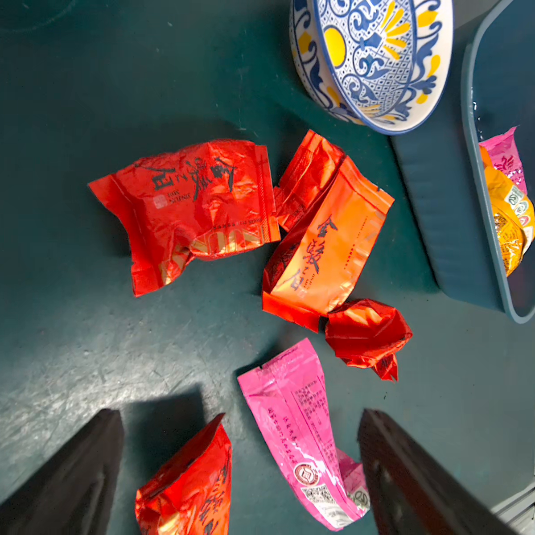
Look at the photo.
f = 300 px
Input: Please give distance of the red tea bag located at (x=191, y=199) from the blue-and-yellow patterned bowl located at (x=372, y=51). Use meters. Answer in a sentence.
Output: Going straight from the red tea bag located at (x=191, y=199) to the blue-and-yellow patterned bowl located at (x=372, y=51) covers 0.170 meters.
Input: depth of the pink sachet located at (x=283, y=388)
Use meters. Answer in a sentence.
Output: Seen from the camera, the pink sachet located at (x=283, y=388) lies at a depth of 0.192 meters.
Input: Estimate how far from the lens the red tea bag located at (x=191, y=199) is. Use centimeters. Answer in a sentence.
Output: From the lens, the red tea bag located at (x=191, y=199) is about 14.0 centimeters away.
